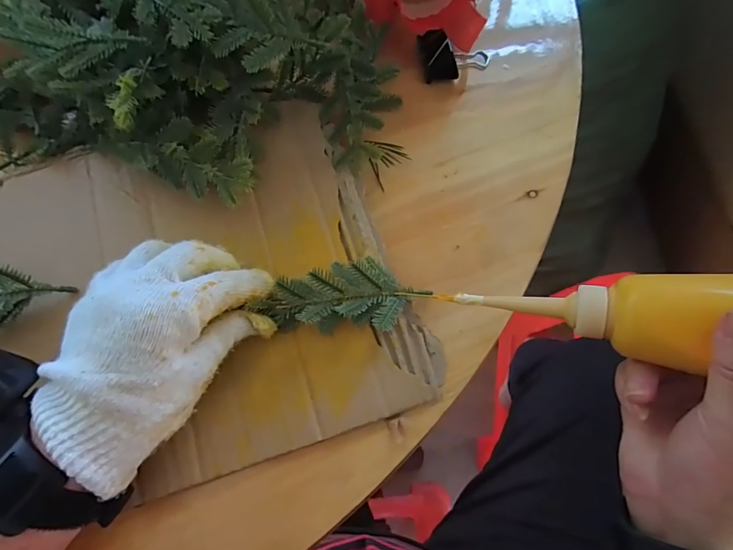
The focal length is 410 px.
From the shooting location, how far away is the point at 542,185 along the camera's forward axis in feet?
1.09

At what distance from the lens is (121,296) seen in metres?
0.21

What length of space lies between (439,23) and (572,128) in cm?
14.4

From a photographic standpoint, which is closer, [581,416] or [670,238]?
[581,416]

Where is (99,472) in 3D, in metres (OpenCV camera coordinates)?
(-0.128, 0.095, 0.198)

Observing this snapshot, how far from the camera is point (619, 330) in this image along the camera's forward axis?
0.22 meters

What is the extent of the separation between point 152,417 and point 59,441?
4.0 cm

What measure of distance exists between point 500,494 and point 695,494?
23.2 cm

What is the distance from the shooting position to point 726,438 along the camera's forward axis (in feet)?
0.63

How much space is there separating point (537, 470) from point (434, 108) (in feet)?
1.13

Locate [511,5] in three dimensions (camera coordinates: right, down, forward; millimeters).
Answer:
(140, -260, 399)

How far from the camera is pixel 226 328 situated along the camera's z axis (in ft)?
0.81

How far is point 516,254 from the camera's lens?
0.31 meters

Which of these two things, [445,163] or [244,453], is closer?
[244,453]

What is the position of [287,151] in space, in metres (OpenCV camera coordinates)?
(-0.061, -0.095, 0.319)

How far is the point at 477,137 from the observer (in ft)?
1.13

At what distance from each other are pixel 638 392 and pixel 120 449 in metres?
0.26

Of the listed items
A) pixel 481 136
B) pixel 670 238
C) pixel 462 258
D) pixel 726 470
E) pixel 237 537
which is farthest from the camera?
pixel 670 238

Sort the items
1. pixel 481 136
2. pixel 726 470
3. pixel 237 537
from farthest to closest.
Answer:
1. pixel 481 136
2. pixel 237 537
3. pixel 726 470

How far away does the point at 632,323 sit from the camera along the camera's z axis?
0.707ft

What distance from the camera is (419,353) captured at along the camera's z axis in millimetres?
279

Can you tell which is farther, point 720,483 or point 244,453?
point 244,453

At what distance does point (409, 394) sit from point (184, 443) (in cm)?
14.3
